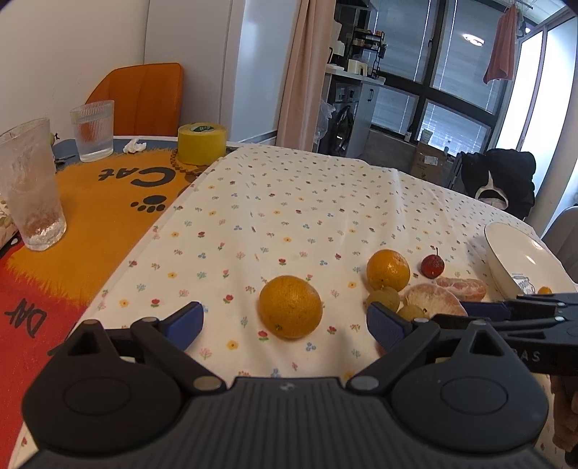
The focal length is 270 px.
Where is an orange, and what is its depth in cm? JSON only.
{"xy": [289, 306], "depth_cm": 16.2}
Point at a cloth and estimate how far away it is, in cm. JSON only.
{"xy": [270, 212], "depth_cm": 30.3}
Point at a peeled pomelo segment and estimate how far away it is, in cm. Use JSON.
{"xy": [430, 297], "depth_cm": 19.1}
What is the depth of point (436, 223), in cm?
35.2
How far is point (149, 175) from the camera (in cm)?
34.5
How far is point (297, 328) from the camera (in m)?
0.166
